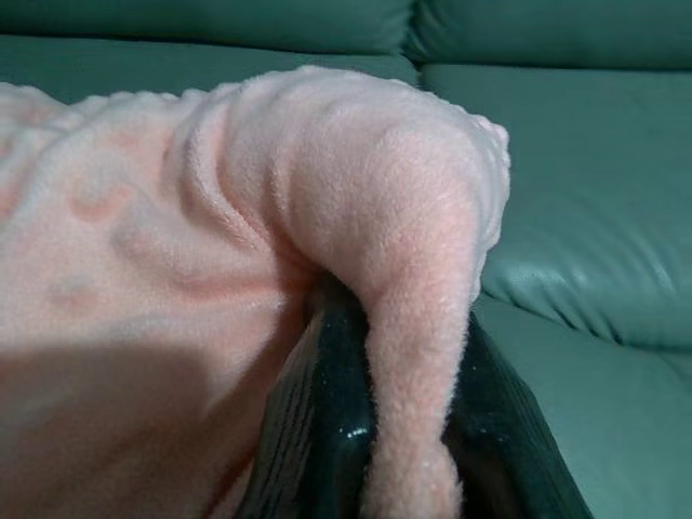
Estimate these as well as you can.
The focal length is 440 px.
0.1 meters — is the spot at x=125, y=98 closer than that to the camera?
no
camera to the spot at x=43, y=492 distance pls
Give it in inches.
About 3.2 inches.
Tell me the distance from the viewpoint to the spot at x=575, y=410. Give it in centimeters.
I'd say 26.8 centimeters.
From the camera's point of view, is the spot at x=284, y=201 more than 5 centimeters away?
yes
